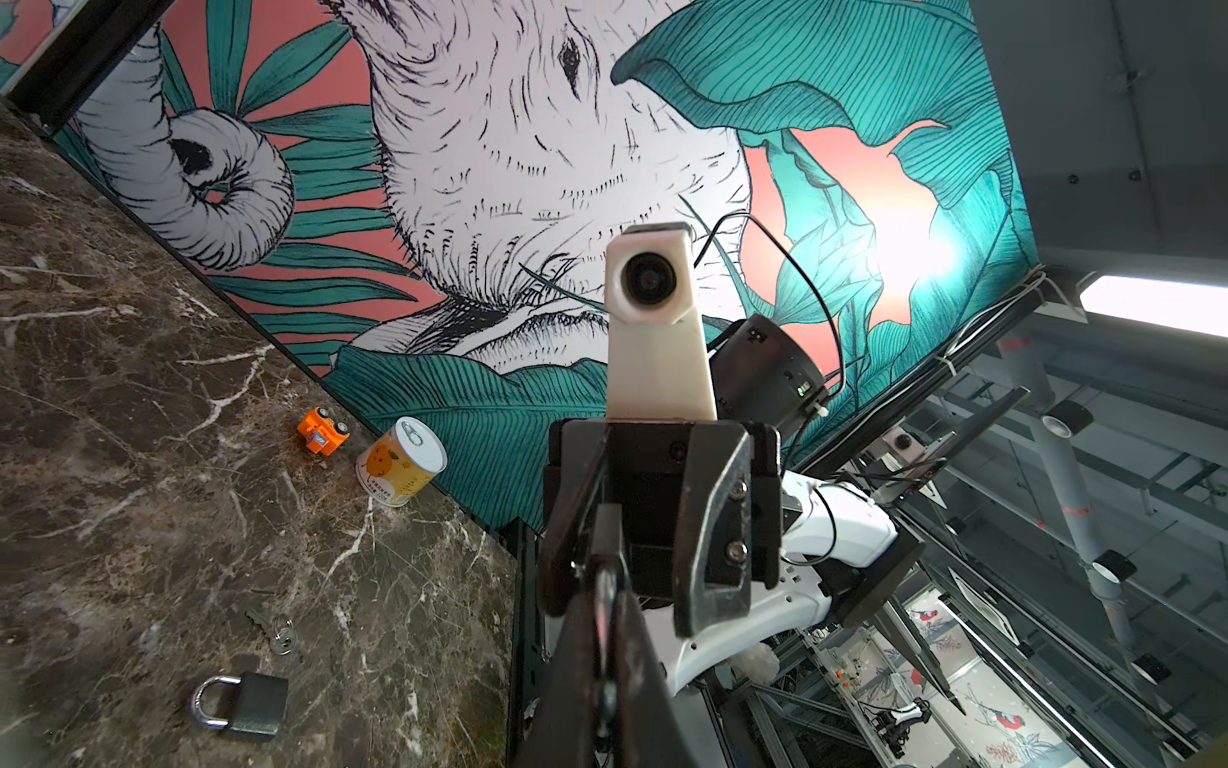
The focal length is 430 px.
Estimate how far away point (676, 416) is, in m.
0.186
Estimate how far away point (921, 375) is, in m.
0.739
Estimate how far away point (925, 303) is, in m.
0.709
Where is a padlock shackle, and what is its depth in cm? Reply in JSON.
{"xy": [206, 721], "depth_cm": 24.7}
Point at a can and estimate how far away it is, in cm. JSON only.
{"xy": [403, 459], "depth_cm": 47.0}
